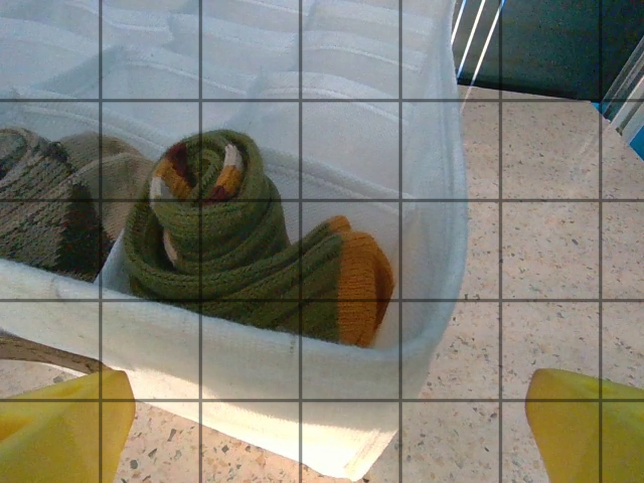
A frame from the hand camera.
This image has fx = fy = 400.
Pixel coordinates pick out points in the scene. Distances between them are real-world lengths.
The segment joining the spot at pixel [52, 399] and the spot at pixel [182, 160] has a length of 6.5 cm.
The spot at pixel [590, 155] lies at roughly 34.1 cm from the camera.
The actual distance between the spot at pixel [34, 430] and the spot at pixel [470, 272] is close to 21.3 cm.
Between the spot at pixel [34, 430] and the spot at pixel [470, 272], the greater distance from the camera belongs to the spot at pixel [470, 272].
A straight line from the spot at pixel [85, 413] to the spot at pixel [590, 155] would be 40.2 cm long.
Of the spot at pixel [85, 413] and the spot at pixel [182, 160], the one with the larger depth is the spot at pixel [182, 160].
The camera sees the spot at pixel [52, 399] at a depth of 7.5 cm.
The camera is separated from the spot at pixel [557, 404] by 8.2 cm.
